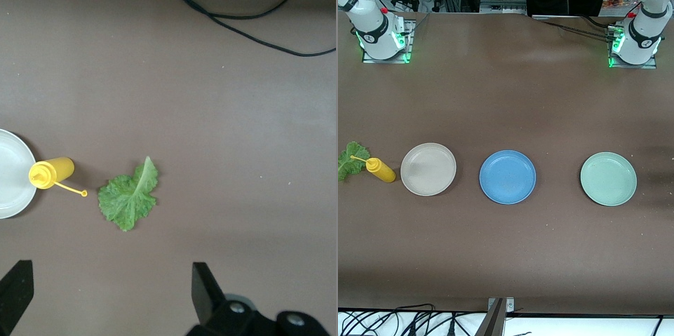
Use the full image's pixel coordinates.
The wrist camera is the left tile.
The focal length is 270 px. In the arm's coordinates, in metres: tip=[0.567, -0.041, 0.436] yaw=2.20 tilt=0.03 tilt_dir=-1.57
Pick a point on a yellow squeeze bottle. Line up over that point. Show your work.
Yellow squeeze bottle: pixel (51, 172)
Spot straight below the gripper: (131, 177)
Offset right in the picture ≈ -0.129 m
Offset up in the picture ≈ 0.026 m
Picture right, in the arm's axes = (cos(yaw), sin(yaw)) = (cos(2.20), sin(2.20)) = (-0.589, 0.808)
Picture up, in the arm's axes = (-sin(yaw), cos(yaw)) = (-0.808, -0.589)
Move = offset right · picture right + offset up · picture up = -0.129 · (-0.589, 0.808) + 0.026 · (-0.808, -0.589) = (0.055, -0.120) m
New position = tip + move = (0.567, -0.041) + (0.055, -0.120) = (0.622, -0.161) m
Length of the move = √(0.055² + (-0.120)²) = 0.132 m
Lined up already (within 0.02 m)? 0.132 ≥ 0.02, so no
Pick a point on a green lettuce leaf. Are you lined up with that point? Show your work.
Green lettuce leaf: pixel (131, 196)
Spot straight below the gripper: (131, 177)
Offset right in the picture ≈ 0.000 m
Offset up in the picture ≈ -0.039 m
Picture right, in the arm's axes = (cos(yaw), sin(yaw)) = (cos(2.20), sin(2.20)) = (-0.589, 0.808)
Picture up, in the arm's axes = (-sin(yaw), cos(yaw)) = (-0.808, -0.589)
Move = offset right · picture right + offset up · picture up = 0.000 · (-0.589, 0.808) + (-0.039) · (-0.808, -0.589) = (0.032, 0.023) m
New position = tip + move = (0.567, -0.041) + (0.032, 0.023) = (0.599, -0.018) m
Length of the move = √(0.032² + 0.023²) = 0.039 m
Lined up (within 0.02 m)? 0.039 ≥ 0.02, so no
